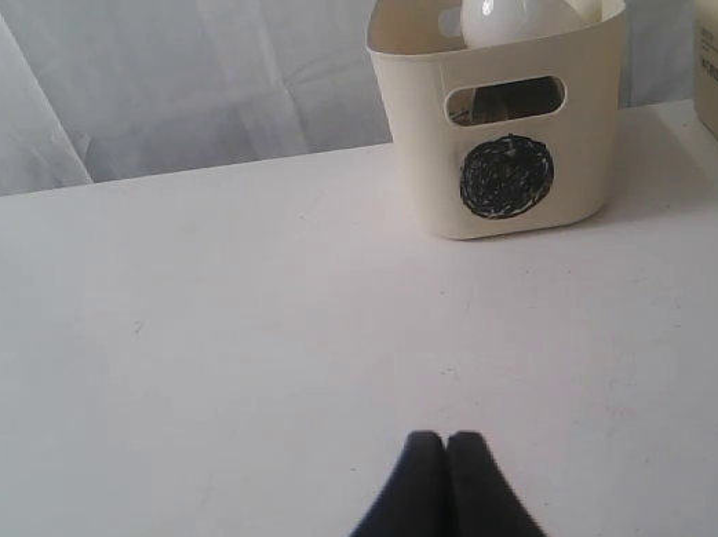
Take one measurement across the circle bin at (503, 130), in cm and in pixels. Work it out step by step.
Actual span ≈ 15.8 cm
Edges: (389, 119), (616, 119)
Span in pixels = 616 - 389 = 227 px
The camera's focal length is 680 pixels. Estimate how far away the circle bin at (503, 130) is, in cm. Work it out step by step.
Distance = focal length · actual span / span in pixels = 680 · 15.8 / 227 = 47.3 cm
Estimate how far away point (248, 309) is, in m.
0.484
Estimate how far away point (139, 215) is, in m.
0.648
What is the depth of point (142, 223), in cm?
63.2
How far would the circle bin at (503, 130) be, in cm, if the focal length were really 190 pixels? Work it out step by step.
Distance = focal length · actual span / span in pixels = 190 · 15.8 / 227 = 13.2 cm
